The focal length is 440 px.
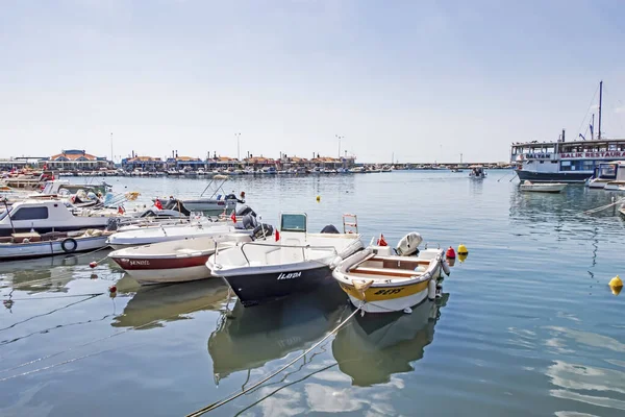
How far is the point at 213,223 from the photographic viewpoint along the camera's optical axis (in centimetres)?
2147

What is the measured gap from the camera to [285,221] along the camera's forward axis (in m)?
16.4

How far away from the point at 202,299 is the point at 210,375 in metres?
5.41

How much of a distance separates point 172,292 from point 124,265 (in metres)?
1.86

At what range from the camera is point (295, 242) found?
51.5 ft

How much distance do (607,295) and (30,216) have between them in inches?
984

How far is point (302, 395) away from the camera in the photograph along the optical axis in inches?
323

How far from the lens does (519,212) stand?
39.2 m

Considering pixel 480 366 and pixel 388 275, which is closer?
pixel 480 366

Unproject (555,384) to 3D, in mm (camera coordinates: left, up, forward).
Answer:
(-4656, -3360, 8469)

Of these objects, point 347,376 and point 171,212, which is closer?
point 347,376

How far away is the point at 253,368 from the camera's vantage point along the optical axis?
9.41 meters

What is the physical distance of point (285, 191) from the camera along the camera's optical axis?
72.6 metres

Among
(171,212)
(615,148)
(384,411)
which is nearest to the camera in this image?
(384,411)

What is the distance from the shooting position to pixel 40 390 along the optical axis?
8.43 metres

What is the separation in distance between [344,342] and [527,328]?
15.5 ft

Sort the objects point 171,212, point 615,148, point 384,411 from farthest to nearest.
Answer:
point 615,148
point 171,212
point 384,411

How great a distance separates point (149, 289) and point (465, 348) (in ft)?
34.8

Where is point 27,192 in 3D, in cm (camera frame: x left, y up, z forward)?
(2513, 142, 3903)

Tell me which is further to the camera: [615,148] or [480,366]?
[615,148]

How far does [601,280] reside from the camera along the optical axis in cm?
1571

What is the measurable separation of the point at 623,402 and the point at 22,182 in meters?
52.9

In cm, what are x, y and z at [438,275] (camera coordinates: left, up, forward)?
(-411, -220, 1447)
